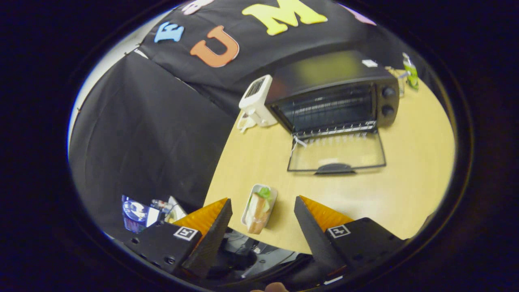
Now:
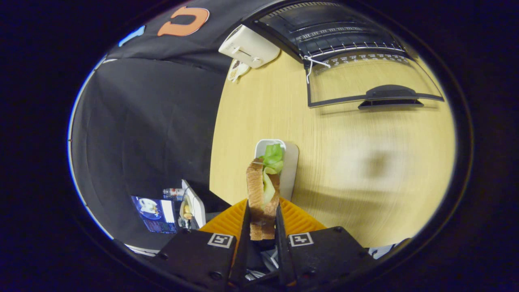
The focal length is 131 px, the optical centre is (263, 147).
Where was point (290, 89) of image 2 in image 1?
[281, 153]
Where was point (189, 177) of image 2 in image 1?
[179, 196]
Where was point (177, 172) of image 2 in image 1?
[168, 188]
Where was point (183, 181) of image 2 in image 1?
[171, 197]
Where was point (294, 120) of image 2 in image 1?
[278, 175]
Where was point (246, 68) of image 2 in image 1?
[253, 123]
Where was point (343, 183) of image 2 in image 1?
hidden
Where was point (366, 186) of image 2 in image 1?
hidden
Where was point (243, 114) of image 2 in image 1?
[244, 161]
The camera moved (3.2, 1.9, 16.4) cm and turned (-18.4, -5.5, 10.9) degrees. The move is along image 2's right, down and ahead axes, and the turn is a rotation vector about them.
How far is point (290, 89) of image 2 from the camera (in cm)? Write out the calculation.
Same point in image 1: (281, 153)
Lens distortion: too large to triangulate
Depth ≈ 27.8 cm
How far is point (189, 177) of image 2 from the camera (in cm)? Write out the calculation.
Same point in image 1: (179, 196)
Lens distortion: too large to triangulate
Depth ≈ 105.7 cm
